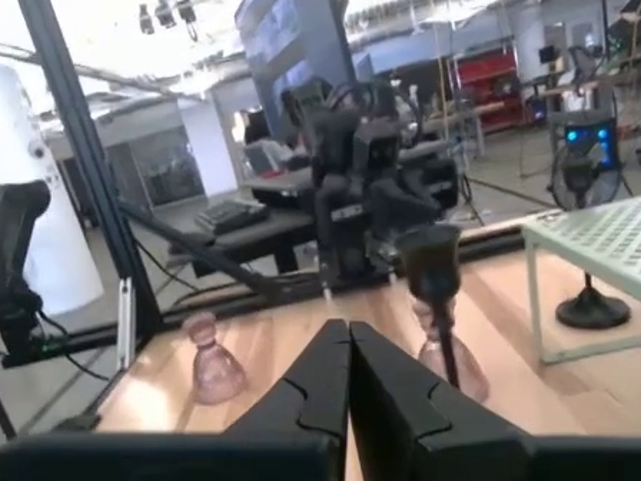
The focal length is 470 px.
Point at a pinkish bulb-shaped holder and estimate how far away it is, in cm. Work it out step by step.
Location: (219, 374)
Endpoints: (209, 313), (222, 402)
Apparent span = sqrt((222 - 209)^2 + (402 - 313)^2) = 90 px
True span ≈ 10.1 cm
Distance from the camera = focal length * true span / apparent span = 470 * 10.1 / 90 = 52.7 cm
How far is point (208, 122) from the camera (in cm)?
421.1
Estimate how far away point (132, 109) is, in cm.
417.9
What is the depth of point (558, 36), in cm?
432.2
